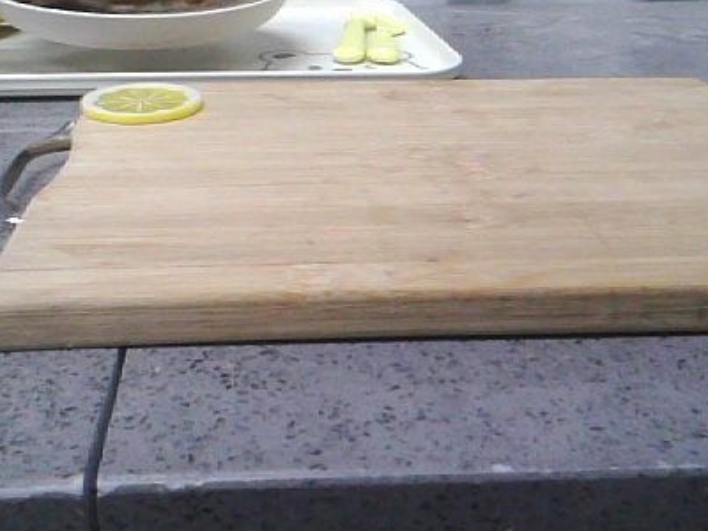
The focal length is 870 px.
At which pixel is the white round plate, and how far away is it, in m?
(137, 30), 0.477 m
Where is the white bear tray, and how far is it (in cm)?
(333, 50), 56.3 cm
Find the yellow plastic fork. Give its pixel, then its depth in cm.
(349, 50), 56.1 cm
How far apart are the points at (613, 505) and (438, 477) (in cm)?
4.5
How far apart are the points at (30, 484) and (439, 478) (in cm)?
9.7
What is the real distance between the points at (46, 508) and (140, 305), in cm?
6.5
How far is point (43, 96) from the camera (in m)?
0.49
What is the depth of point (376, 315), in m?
0.26
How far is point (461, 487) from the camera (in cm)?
21.0
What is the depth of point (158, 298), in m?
0.25
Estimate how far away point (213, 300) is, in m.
0.25
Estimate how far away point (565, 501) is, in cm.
21.3
